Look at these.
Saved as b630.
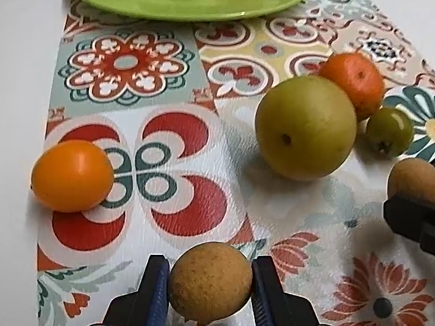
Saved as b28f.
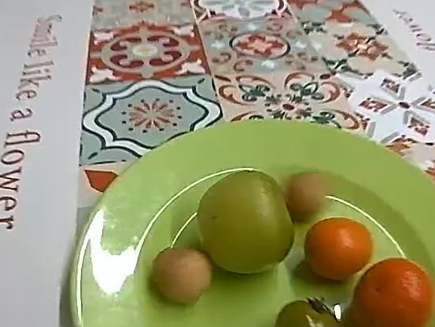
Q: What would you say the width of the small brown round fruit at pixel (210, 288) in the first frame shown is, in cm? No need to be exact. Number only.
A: 3
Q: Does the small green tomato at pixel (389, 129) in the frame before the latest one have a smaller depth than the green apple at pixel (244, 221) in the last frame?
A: Yes.
